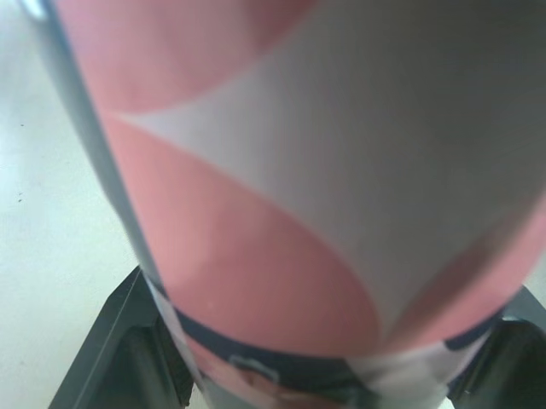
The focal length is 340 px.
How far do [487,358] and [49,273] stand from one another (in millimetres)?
137

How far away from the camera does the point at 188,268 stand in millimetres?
52

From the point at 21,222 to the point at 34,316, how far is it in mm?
40

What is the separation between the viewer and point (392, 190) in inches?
2.74

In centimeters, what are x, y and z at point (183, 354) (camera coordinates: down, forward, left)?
(2.9, 6.5, 1.7)

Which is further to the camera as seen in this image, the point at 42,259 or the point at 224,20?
the point at 42,259

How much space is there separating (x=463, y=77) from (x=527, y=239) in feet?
0.101

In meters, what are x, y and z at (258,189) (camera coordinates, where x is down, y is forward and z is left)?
(-0.003, 0.067, 0.003)

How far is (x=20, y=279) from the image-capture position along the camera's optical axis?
122 mm

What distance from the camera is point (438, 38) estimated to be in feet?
0.127

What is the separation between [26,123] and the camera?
6.12 inches

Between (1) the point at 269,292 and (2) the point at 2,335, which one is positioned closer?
(1) the point at 269,292

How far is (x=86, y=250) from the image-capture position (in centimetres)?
12.6

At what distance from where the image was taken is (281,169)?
66 mm

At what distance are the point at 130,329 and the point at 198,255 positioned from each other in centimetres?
2.5

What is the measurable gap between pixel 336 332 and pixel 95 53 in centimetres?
5.2

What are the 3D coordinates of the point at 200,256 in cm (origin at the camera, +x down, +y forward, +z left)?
(0.8, 4.9, 1.1)

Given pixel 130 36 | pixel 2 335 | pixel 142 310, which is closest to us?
pixel 130 36

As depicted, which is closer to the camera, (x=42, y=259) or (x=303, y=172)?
(x=303, y=172)

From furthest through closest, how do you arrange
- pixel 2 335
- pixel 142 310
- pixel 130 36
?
pixel 2 335
pixel 142 310
pixel 130 36

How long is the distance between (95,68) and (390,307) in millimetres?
54

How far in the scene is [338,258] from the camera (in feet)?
0.138

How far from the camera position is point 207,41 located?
0.136 feet
